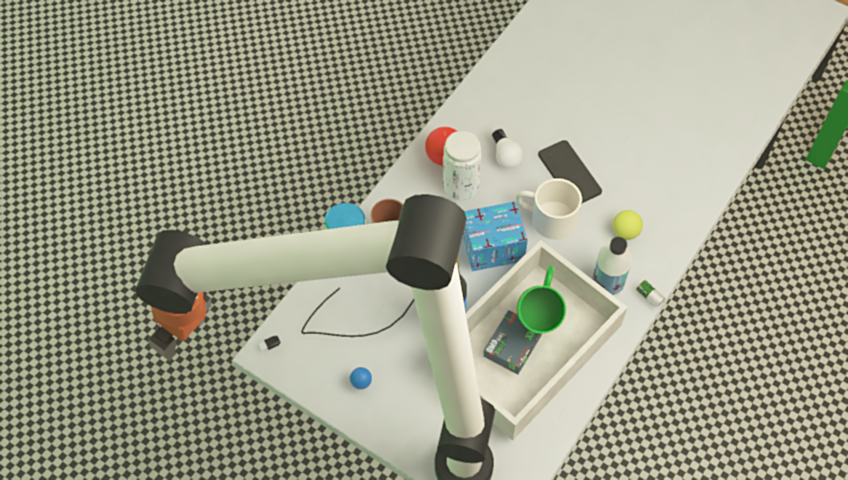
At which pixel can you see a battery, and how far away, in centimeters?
(650, 293), 209.5 centimeters

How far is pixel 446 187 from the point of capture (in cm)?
221.0

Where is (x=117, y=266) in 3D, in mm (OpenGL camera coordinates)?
(-837, -72, -3143)

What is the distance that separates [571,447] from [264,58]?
1.917 metres

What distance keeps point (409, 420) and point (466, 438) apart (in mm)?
266

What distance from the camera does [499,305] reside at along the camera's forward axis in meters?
2.110

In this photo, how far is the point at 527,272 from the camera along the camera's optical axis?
2.125 metres

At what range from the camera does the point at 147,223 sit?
3210 millimetres

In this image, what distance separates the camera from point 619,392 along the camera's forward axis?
294.7cm

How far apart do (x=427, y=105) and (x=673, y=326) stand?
0.972 metres

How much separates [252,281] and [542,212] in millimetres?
831

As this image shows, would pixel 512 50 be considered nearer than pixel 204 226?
Yes

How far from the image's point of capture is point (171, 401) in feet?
9.663

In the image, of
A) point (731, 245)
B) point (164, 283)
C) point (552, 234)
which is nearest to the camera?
point (164, 283)

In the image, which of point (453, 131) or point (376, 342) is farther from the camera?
point (453, 131)

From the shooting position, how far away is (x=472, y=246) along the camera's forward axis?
2.083 metres

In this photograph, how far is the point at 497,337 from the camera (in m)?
2.042

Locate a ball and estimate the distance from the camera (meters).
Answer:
[360, 378], 2.003 meters

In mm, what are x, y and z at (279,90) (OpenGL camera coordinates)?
(-431, 446, -3436)
